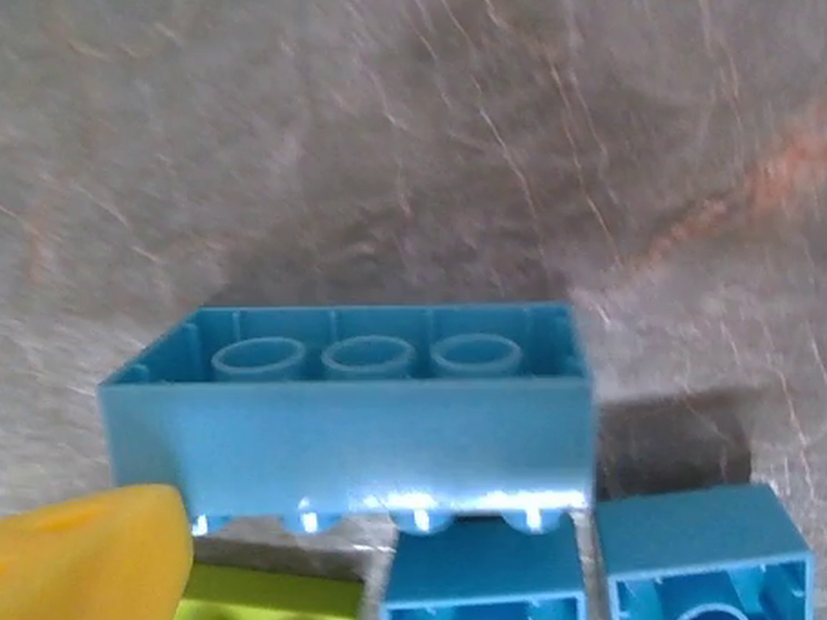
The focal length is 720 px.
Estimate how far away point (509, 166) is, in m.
0.115
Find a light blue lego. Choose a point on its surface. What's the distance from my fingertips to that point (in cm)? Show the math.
Where the fingertips would meet: pixel (530, 521), depth ≈ 9.4 cm
Light blue lego: pixel (706, 568), depth ≈ 10.8 cm
Ahead = object depth - fingertip depth = 10.8 - 9.4 = 1.4 cm
Right of the fingertips ≈ 2.7 cm
Down from the fingertips ≈ 1.3 cm
Straight-line distance = √(ahead² + right² + down²) = √(1.4² + 2.7² + 1.3²) = 3.3 cm
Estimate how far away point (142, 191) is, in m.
0.115
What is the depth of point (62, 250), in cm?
11.7
